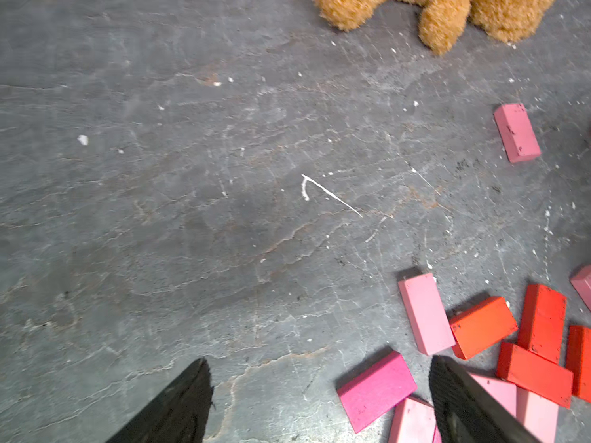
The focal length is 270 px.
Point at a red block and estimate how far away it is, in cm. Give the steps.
Pixel: (541, 327)
Edges: (538, 354), (546, 286)
Apparent span = √((546 − 538)² + (354 − 286)²) = 68 px
Real span ≈ 5.8 cm
Depth = focal length × real span ÷ apparent span = 270 × 5.8 ÷ 68 = 23.0 cm
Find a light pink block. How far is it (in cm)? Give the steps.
Pixel: (512, 119)
Edges: (507, 104), (526, 160)
Apparent span = √((526 − 507)² + (160 − 104)²) = 59 px
Real span ≈ 6.3 cm
Depth = focal length × real span ÷ apparent span = 270 × 6.3 ÷ 59 = 28.8 cm
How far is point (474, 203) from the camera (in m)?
0.273
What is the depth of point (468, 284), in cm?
25.2
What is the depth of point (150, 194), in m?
0.233
